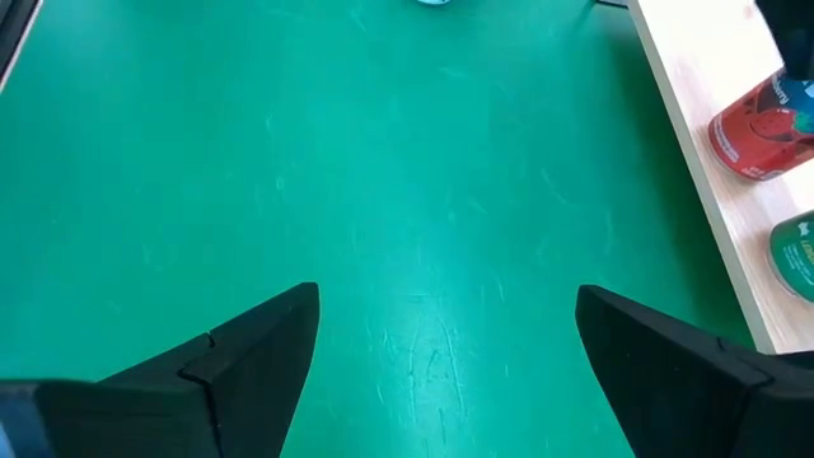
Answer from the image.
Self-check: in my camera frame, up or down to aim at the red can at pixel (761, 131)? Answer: Up
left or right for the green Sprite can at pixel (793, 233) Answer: Right
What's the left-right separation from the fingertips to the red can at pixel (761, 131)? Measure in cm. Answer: Right: 24.3 cm
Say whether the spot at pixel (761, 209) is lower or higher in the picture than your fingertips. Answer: Higher
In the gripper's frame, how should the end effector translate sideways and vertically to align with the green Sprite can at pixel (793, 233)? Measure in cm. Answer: Right: 25.8 cm, down: 4.8 cm
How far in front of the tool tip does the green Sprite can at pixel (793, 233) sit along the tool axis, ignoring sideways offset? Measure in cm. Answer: 17.2 cm
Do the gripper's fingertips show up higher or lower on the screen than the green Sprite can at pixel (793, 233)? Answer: Lower
